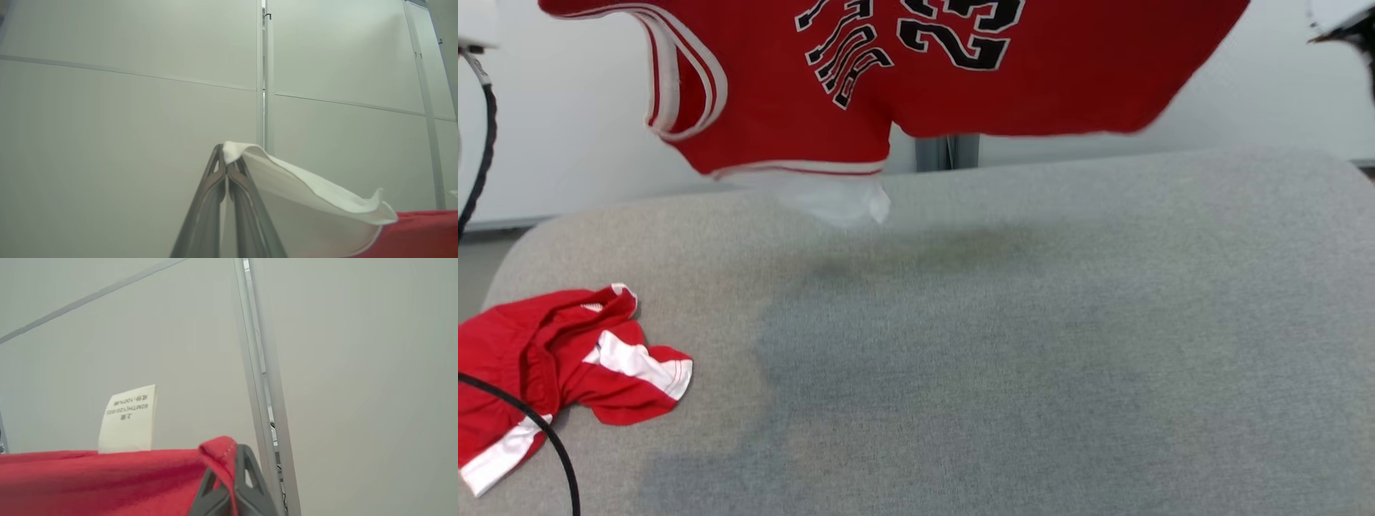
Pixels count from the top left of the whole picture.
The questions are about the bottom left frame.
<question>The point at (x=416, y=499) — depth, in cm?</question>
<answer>47.8 cm</answer>
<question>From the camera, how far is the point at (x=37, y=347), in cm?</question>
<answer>88.5 cm</answer>
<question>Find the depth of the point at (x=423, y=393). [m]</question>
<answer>0.475 m</answer>
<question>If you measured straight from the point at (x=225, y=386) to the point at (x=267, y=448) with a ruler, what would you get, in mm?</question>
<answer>167 mm</answer>
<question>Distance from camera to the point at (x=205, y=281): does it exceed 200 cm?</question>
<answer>no</answer>
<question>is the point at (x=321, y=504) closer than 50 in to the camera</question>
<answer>yes</answer>
